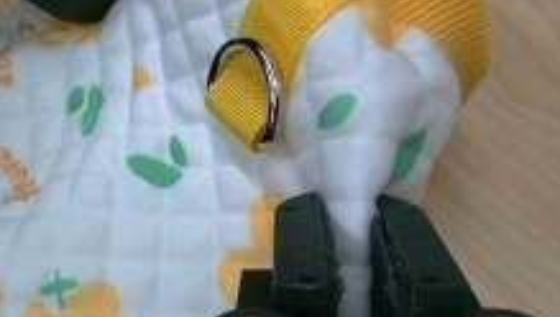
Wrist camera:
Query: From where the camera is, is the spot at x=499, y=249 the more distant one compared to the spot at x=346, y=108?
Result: yes
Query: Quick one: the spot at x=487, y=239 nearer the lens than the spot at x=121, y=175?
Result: no
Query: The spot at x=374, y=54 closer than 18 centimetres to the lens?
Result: yes
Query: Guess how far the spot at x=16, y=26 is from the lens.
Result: about 16.7 centimetres
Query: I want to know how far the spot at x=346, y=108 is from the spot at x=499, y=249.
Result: about 9.1 centimetres
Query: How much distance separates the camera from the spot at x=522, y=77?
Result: about 18.0 centimetres
